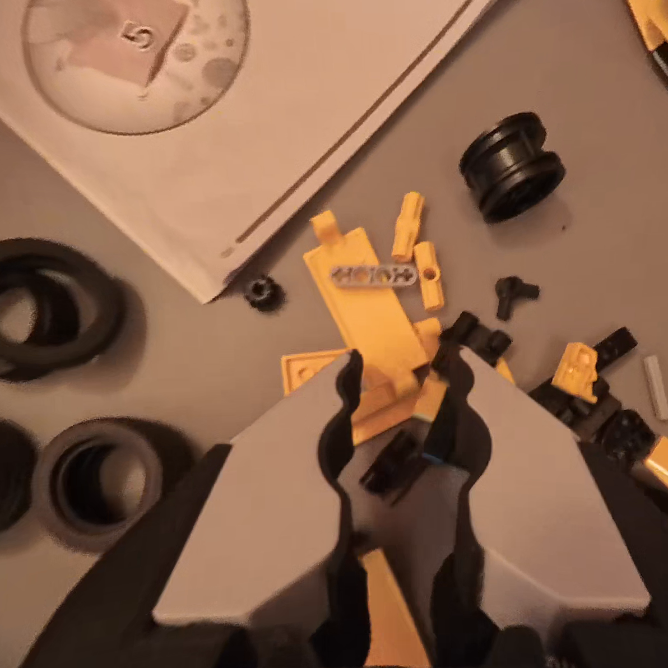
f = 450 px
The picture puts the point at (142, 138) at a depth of 0.194 metres.
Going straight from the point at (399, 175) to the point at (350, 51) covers 0.050 metres.
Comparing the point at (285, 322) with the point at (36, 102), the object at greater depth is the point at (36, 102).
